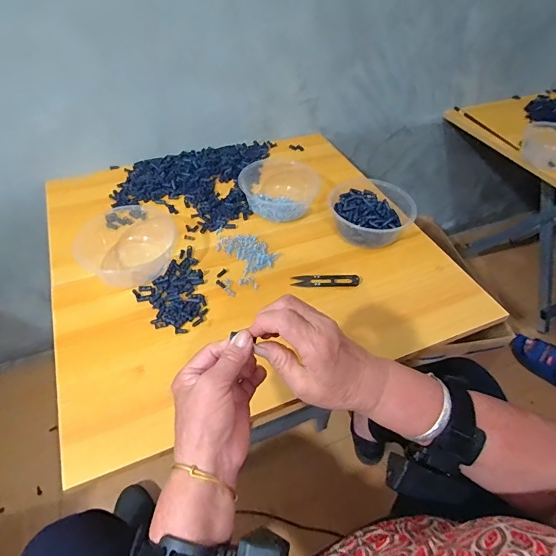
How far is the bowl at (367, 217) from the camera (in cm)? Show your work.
Endpoints: (331, 212), (417, 212)
Real span ≈ 14.8 cm
Span in the image = 417 − 331 = 86 px
Focal length ≈ 390 px
Distance from the camera = focal length × real span / span in the image = 390 × 14.8 / 86 = 67.1 cm
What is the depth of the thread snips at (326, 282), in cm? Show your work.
Endpoints: (292, 281), (361, 281)
Real span ≈ 10.4 cm
Span in the image = 361 − 292 = 69 px
Distance from the camera = focal length × real span / span in the image = 390 × 10.4 / 69 = 58.8 cm
